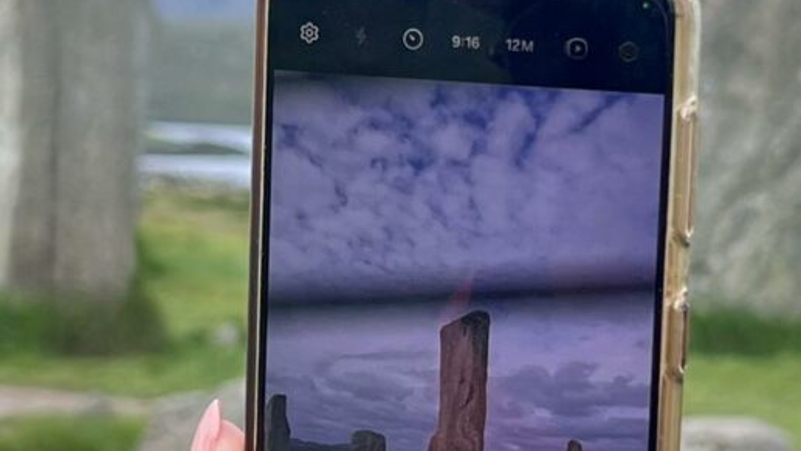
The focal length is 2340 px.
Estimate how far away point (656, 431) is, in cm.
39.2
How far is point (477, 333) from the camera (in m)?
0.392
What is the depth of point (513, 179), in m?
0.393
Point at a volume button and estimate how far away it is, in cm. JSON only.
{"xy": [687, 169], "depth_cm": 38.9}
